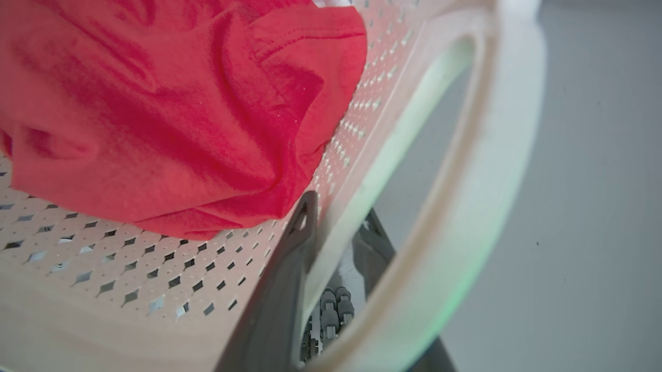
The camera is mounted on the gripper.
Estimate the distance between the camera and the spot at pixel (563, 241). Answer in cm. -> About 31.4 cm.
